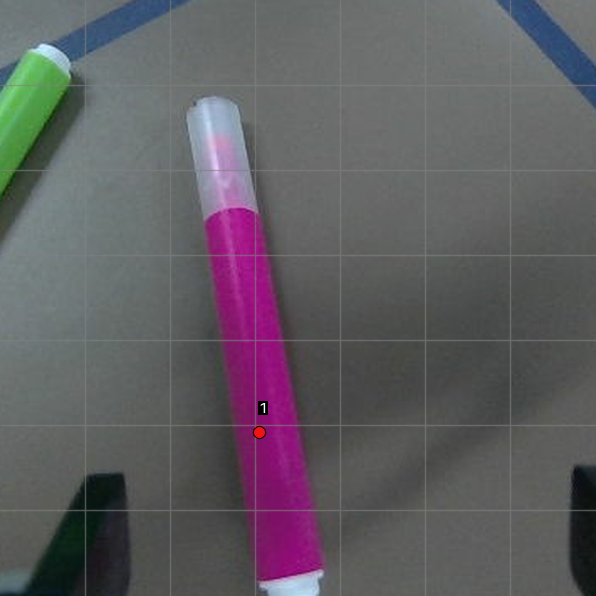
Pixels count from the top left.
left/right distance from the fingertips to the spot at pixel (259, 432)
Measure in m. The lateral move that lines the hand up with the spot at pixel (259, 432) is 0.019 meters left.
